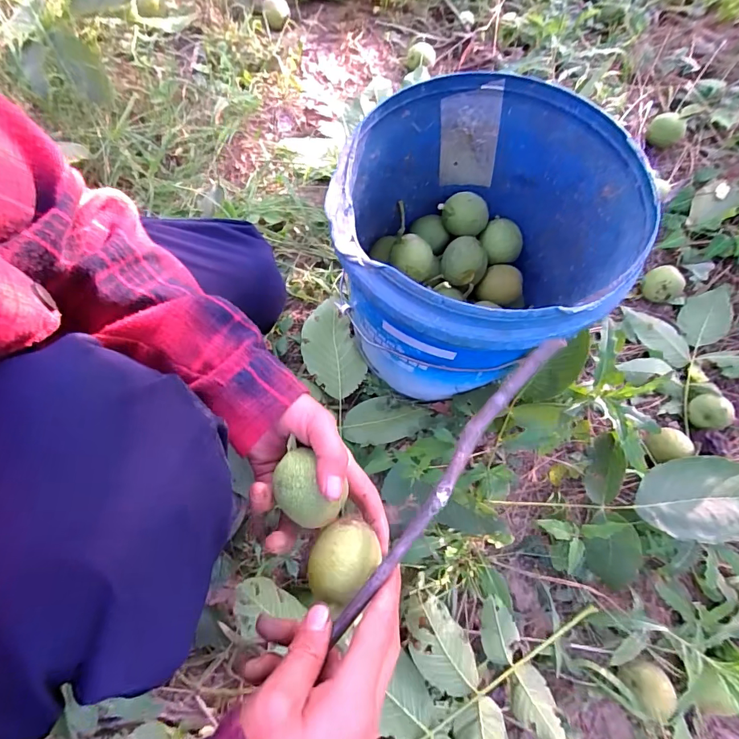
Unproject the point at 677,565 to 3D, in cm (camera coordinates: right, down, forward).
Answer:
(33.4, 21.3, 46.5)

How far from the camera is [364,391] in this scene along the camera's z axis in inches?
21.59

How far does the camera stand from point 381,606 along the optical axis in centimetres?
22.1

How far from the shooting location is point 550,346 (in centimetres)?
25.6

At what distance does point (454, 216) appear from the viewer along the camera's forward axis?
0.489 metres

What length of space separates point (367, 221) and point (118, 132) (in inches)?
17.29

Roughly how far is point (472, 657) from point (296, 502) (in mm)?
311

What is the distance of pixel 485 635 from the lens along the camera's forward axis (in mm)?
436

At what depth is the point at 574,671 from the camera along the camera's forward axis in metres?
0.447

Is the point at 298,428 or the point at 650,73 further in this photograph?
the point at 650,73

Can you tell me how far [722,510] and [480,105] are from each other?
0.485m

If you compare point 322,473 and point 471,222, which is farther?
point 471,222

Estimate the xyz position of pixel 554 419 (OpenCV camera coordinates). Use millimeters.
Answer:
(184, 50, 428)

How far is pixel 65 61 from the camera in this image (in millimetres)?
594

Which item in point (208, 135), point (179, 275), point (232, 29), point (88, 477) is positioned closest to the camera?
point (88, 477)

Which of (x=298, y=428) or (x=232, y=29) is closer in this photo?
(x=298, y=428)

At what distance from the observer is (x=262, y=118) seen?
71.1 cm

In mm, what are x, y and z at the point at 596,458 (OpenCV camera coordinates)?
(272, 107, 514)

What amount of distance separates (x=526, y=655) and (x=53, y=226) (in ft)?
1.753

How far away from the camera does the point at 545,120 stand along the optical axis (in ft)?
1.357

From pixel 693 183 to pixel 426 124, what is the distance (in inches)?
21.55

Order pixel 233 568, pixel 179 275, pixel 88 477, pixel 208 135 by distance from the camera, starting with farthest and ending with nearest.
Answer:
pixel 208 135 > pixel 233 568 > pixel 179 275 > pixel 88 477

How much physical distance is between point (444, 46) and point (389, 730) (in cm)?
107.4
